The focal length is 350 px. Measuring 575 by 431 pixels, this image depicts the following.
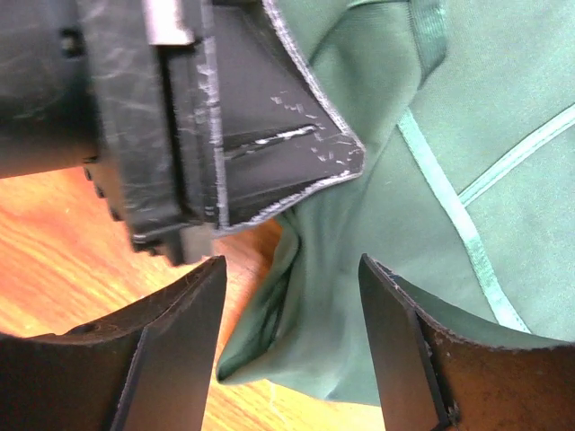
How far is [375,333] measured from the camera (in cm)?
12.2

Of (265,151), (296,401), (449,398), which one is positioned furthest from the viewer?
(296,401)

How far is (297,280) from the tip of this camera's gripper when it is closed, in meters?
0.040

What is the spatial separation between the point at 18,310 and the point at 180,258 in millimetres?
184

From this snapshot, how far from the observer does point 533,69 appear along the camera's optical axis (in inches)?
5.93

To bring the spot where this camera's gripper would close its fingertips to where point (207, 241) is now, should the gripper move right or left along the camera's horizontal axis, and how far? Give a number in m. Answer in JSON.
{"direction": "left", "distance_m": 0.018}

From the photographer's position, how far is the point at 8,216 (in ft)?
0.589

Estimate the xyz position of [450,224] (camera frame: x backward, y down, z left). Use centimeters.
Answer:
(-17.4, 0.1, -7.7)

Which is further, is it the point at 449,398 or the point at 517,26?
the point at 517,26

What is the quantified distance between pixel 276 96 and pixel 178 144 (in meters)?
0.042

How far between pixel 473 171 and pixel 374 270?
81 mm

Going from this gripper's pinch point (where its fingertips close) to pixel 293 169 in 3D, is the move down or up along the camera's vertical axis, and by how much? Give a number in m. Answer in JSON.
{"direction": "up", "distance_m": 0.036}

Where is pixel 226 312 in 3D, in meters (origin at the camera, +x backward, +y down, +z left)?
(-0.196, 0.051, 0.038)

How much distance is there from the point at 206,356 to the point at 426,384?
7.2cm

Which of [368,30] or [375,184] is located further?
[375,184]

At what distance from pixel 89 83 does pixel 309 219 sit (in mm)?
121

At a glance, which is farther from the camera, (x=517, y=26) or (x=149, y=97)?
(x=517, y=26)

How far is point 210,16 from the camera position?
0.090 metres

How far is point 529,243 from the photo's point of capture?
0.178m

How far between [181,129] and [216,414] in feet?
0.666

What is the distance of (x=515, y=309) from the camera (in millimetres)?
191

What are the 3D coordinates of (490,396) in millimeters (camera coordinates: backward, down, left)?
(-56, 28, -31)

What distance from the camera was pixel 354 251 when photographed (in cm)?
18.1

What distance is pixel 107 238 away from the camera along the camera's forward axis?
18.2 cm

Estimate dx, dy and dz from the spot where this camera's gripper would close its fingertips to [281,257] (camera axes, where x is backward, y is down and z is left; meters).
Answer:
(-0.033, 0.001, 0.005)

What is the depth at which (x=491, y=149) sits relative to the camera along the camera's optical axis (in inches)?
6.38

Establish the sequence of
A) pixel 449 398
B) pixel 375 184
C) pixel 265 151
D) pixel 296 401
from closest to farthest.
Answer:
1. pixel 449 398
2. pixel 265 151
3. pixel 375 184
4. pixel 296 401
